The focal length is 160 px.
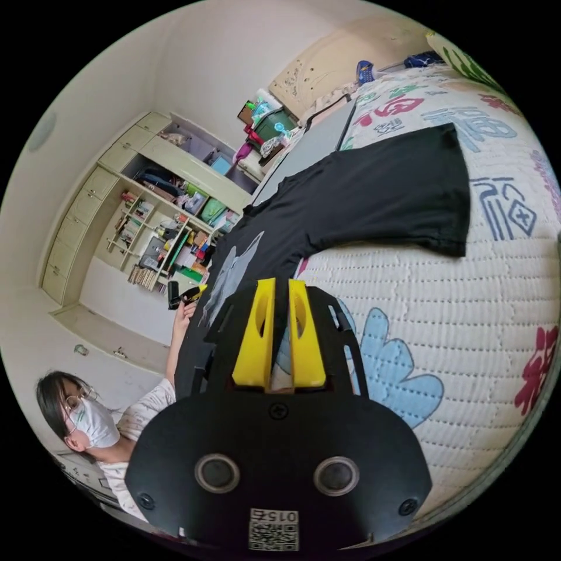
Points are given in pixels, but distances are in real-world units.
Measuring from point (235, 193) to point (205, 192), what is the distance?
60.2cm

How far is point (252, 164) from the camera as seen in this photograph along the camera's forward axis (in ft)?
7.322

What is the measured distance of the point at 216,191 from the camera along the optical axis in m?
2.735

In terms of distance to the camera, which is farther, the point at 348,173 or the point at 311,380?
the point at 348,173

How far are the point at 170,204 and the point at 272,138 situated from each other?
2.020 metres

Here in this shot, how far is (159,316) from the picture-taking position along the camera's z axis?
3022mm

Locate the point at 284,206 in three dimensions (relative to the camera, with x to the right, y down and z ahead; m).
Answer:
(0.008, -0.222, 0.421)

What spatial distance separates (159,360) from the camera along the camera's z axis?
2500 mm

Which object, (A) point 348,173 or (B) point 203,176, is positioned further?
(B) point 203,176

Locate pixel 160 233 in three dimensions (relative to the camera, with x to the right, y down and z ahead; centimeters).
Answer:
(-237.9, -107.6, 265.6)

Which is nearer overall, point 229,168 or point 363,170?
point 363,170

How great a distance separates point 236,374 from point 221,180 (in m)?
3.649

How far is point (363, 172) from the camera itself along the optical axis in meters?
0.220

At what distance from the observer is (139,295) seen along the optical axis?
2.738 metres

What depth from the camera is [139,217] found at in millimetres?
2426

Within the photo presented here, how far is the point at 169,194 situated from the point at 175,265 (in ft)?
4.423

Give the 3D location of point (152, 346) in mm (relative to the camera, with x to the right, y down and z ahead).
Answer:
(-2687, 1213, 2711)

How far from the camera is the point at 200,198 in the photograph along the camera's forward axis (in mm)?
2664

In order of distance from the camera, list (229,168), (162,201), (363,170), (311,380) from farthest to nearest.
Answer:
(229,168), (162,201), (363,170), (311,380)

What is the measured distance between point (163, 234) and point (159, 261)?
0.581 metres

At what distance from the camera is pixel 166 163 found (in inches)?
83.59

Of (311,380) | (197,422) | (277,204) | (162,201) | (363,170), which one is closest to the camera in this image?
(197,422)

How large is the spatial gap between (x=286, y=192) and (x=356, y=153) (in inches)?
9.57
